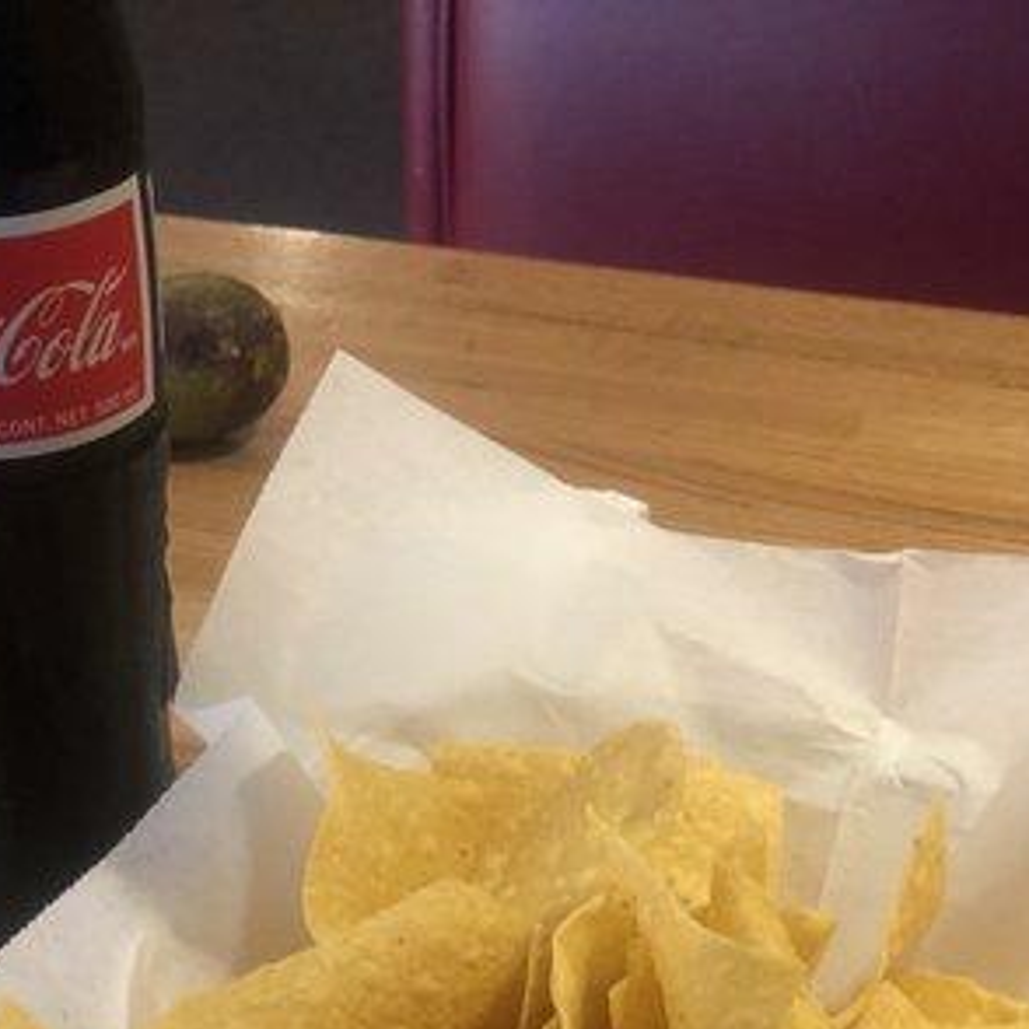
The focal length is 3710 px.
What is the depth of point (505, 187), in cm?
119.2
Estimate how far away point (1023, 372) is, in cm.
97.0
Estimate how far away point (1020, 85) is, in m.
1.125
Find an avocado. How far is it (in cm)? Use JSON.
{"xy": [218, 355], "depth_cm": 90.7}
